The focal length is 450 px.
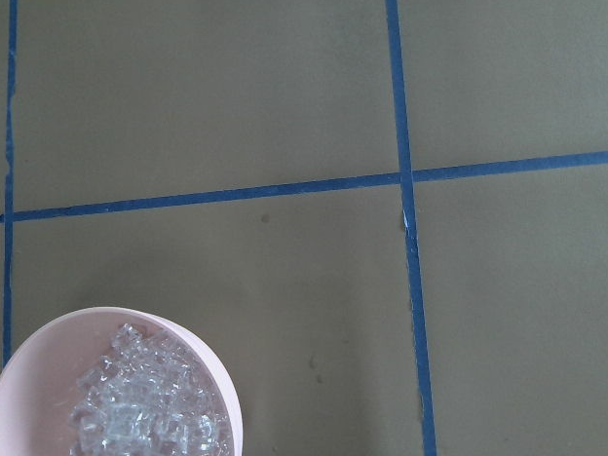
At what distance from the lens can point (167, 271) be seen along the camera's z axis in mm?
430

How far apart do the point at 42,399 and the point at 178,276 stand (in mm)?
151

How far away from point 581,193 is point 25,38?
570 mm

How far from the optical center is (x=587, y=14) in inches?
15.07

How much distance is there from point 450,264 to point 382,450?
0.549 feet

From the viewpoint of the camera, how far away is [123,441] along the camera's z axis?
1.209ft

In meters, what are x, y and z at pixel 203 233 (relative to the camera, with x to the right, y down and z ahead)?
(-0.096, 0.005, 0.427)

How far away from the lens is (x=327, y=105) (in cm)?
41.6

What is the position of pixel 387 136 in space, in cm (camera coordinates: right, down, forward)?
(7.5, -8.2, 40.4)

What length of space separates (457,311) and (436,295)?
0.84 inches

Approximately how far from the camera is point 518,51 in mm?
390

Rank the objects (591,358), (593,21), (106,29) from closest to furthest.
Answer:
(591,358) < (593,21) < (106,29)

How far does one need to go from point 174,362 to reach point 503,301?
0.909 feet

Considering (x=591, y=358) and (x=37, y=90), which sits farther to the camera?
(x=37, y=90)

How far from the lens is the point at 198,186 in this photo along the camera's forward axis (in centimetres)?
43.3

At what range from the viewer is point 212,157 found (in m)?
0.432

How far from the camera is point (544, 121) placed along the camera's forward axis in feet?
1.250

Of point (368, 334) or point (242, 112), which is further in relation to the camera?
point (242, 112)

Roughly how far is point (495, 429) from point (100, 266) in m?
0.385

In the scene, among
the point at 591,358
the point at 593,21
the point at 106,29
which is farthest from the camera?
the point at 106,29

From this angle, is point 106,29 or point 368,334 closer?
point 368,334

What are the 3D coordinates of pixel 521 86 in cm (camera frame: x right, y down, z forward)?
(18.7, -12.2, 38.7)

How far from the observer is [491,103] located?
15.36 inches
